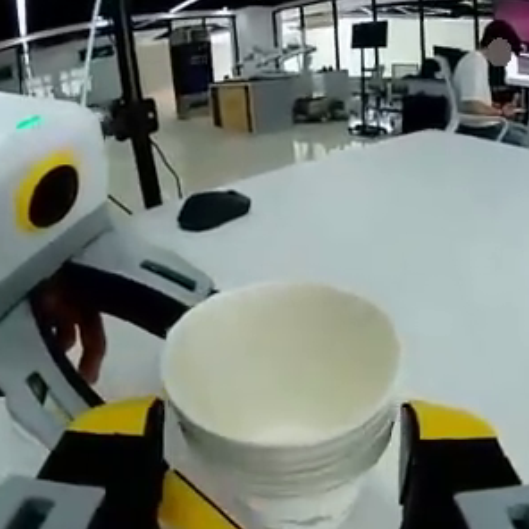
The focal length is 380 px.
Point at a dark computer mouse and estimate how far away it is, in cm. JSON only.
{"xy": [213, 209], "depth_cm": 48.5}
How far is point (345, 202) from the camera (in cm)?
52.0
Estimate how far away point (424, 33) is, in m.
4.657
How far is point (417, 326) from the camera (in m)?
0.276
